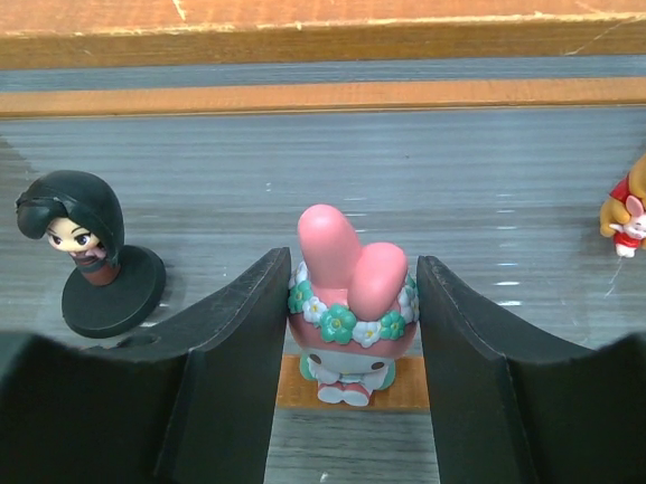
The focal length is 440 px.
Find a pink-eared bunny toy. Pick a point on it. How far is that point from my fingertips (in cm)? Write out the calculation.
Where the fingertips would meet: pixel (351, 268), depth ≈ 14.9 cm
Pink-eared bunny toy: pixel (354, 294), depth ≈ 12.5 cm
Ahead = object depth - fingertip depth = 12.5 - 14.9 = -2.4 cm
Right of the fingertips ≈ 0.1 cm
Down from the fingertips ≈ 0.5 cm
Straight-line distance = sqrt(ahead^2 + right^2 + down^2) = sqrt((-2.4)^2 + 0.1^2 + 0.5^2) = 2.5 cm
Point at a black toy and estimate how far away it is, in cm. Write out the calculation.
Location: (113, 291)
Opposite edges: (53, 172), (132, 327)
Apparent span = sqrt((132 - 53)^2 + (327 - 172)^2) = 174 px
Actual span ≈ 7.2 cm
Depth = focal length * actual span / apparent span = 440 * 7.2 / 174 = 18.2 cm
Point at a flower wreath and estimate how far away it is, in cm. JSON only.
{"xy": [339, 326], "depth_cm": 12.6}
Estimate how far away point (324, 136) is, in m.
0.267
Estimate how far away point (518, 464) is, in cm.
6.1
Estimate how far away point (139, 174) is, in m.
0.258
